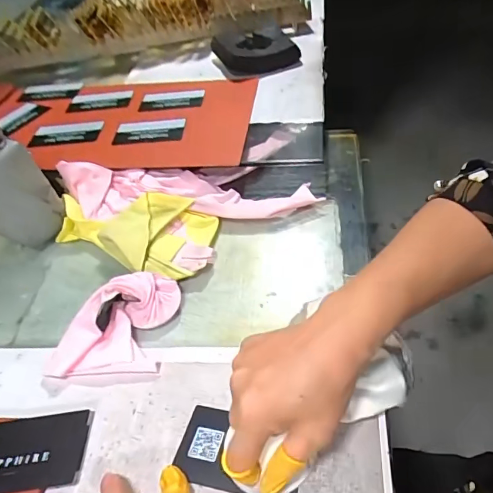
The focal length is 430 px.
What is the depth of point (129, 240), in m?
0.43
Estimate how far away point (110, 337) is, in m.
0.34
